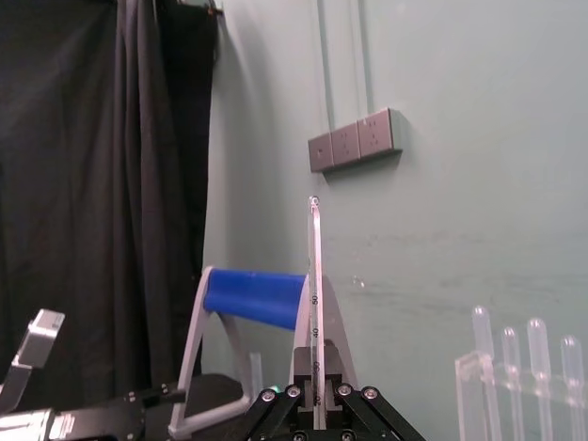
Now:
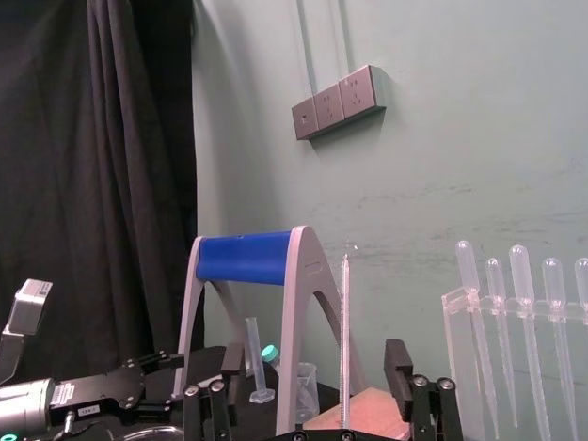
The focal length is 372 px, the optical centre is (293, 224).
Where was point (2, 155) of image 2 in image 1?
[19, 164]
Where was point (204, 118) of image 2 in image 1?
[220, 139]
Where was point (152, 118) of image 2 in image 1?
[170, 139]
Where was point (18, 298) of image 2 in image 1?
[31, 330]
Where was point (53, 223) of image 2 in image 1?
[62, 234]
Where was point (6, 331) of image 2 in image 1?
[15, 362]
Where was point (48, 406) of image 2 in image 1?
[47, 440]
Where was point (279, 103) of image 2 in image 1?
[296, 133]
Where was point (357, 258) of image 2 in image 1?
[364, 295]
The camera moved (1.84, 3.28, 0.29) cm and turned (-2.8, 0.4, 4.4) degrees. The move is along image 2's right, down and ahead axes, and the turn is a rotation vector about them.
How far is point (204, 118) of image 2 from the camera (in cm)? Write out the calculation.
Same point in image 1: (220, 139)
Lens distortion: small
With the camera's turn undone = (220, 139) rotated by (2.8, -0.4, -4.4) degrees = (209, 126)
Parallax in y = 126 - 118 = 8 px, too small to triangulate
Depth by eye ≈ 139.6 cm
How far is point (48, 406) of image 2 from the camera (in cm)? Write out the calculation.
Same point in image 1: (47, 440)
Lens distortion: small
With the camera's turn undone = (47, 440) rotated by (2.8, -0.4, -4.4) degrees = (66, 435)
Parallax in y = 435 - 406 = 29 px
Pixels from centre = 435 - 224 = 211 px
Depth = (focal length × move down - pixels from centre × move ahead) / parallax = (372 × 3.28 - 211 × 0.29) / 29 = (1220.16 - 61.19) / 29 = 1158.97 / 29 = 40.0 cm
